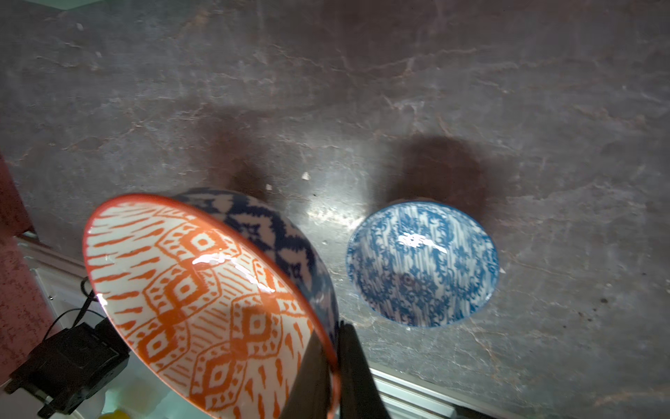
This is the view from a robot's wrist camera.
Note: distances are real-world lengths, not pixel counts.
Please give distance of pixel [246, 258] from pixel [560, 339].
about 33 cm

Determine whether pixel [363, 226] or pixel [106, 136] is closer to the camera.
pixel [363, 226]

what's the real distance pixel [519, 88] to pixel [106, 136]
about 45 cm

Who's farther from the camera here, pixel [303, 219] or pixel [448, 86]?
pixel [303, 219]

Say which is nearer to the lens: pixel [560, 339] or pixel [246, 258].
pixel [246, 258]

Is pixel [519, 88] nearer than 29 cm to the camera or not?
yes

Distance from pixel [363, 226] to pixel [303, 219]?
about 10 cm

